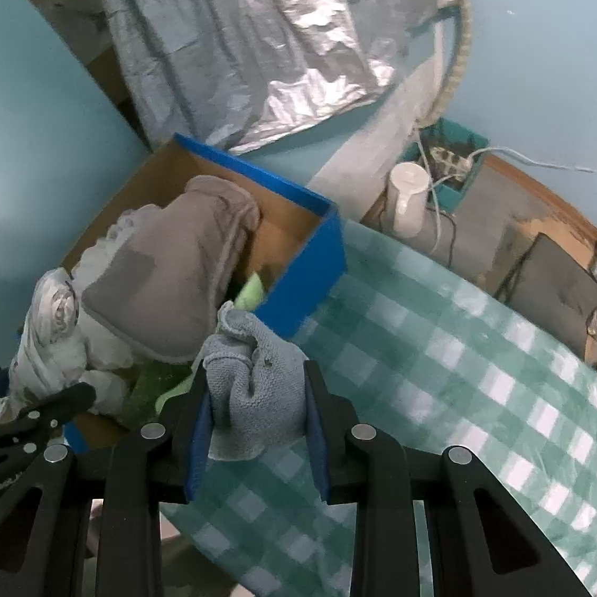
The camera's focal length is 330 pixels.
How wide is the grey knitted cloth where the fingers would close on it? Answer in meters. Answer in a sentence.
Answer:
A grasp on the grey knitted cloth requires a jaw opening of about 0.032 m.
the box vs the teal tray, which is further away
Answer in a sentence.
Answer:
Of the two, the box and the teal tray, the farther is the teal tray.
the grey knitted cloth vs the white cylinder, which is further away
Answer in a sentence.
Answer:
In terms of distance to the camera, between the grey knitted cloth and the white cylinder the larger belongs to the white cylinder.
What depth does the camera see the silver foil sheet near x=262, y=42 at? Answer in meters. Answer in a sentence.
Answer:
Seen from the camera, the silver foil sheet lies at a depth of 0.359 m.
